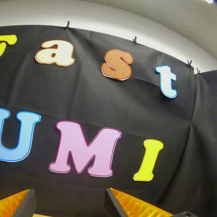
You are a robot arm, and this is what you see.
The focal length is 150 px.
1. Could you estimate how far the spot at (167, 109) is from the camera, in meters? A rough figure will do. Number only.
0.83
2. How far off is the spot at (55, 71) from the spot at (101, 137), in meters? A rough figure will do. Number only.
0.42
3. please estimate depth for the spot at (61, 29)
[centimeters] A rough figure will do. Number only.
69
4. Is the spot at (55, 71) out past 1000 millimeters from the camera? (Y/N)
N.
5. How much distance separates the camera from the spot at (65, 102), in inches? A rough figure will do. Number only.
26
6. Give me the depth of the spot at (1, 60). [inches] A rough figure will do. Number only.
23
